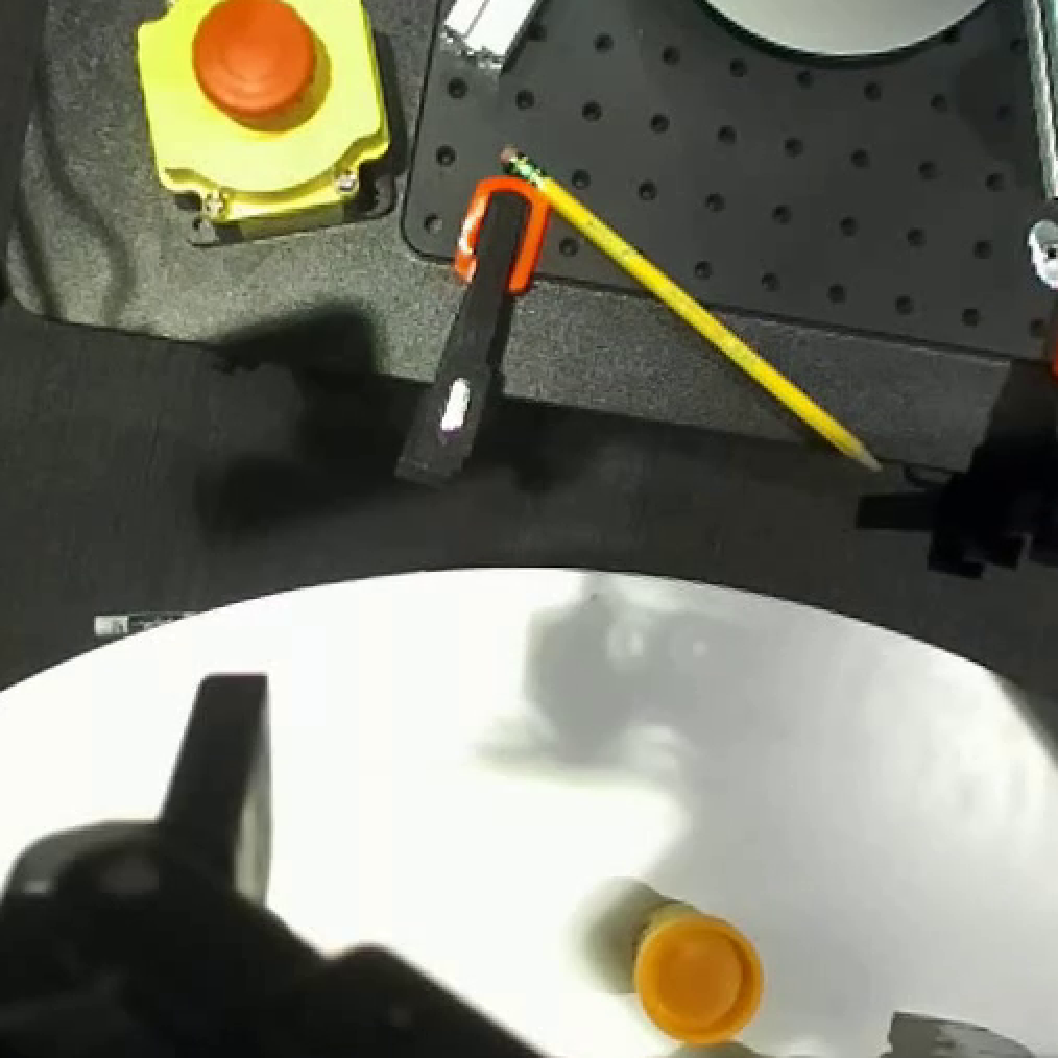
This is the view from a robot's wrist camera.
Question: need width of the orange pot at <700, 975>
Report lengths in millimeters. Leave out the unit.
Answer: 52

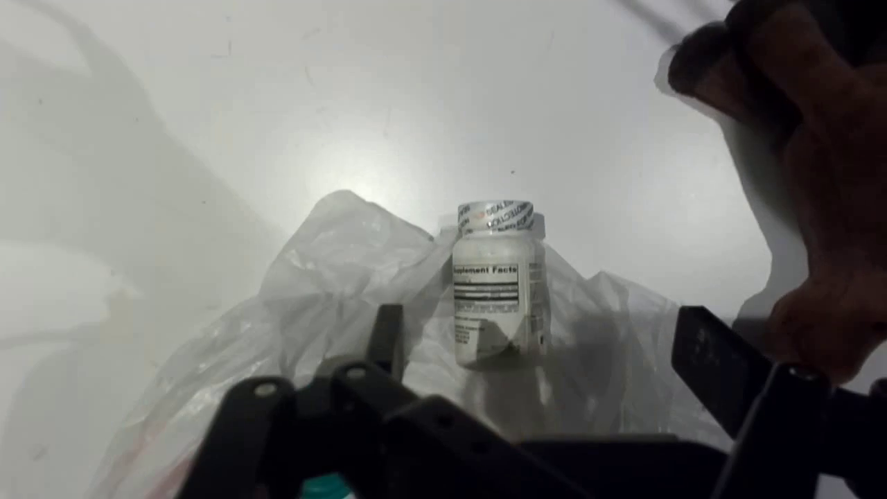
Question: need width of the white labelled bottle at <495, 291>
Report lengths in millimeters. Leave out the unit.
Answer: 47

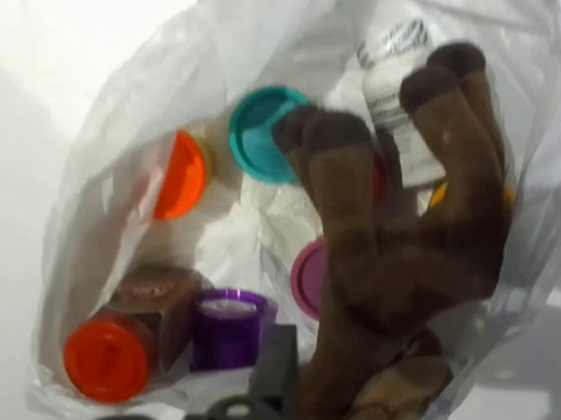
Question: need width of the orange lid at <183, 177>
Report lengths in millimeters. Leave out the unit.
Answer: 23

